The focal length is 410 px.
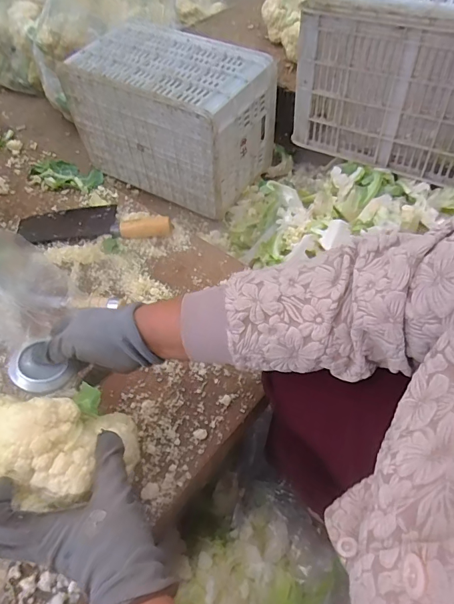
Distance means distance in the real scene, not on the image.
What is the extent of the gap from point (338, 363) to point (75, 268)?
448 mm

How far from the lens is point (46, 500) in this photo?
1.081 feet

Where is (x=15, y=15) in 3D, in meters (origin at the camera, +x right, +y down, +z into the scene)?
(-0.678, -0.920, 1.320)

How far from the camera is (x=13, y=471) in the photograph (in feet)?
1.05

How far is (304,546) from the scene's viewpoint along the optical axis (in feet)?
1.85

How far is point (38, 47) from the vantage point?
3.843ft

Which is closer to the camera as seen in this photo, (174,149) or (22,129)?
(174,149)

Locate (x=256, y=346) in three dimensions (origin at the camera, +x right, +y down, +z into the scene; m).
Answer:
(0.025, 0.038, 0.350)

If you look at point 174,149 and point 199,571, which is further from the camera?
point 174,149

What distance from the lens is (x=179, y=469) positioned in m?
0.45

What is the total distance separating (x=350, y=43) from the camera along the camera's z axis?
667mm

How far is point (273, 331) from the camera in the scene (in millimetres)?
343

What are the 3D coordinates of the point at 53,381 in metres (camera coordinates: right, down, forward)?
(-0.170, 0.077, 0.403)

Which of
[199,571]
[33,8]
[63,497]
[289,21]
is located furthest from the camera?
[33,8]

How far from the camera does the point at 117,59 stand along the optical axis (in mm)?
983

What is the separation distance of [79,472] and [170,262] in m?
0.38

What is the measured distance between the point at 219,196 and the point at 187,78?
0.28 m

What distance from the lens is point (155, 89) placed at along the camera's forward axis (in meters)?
0.92

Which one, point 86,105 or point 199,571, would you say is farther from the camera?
point 86,105

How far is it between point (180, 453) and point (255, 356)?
0.18 meters

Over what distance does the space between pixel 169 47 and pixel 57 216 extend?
1.946 feet

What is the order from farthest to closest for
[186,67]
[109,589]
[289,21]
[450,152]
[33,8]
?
[33,8] → [289,21] → [186,67] → [450,152] → [109,589]

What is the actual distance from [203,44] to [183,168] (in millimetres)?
298
